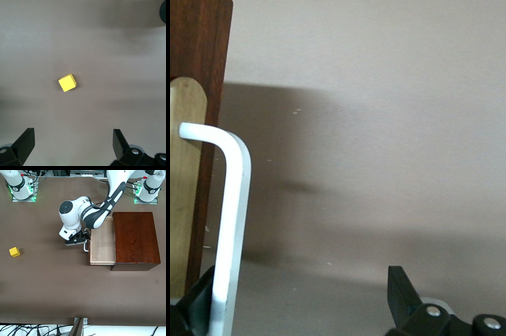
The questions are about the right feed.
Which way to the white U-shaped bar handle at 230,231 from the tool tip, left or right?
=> Left, as far as I can tell.
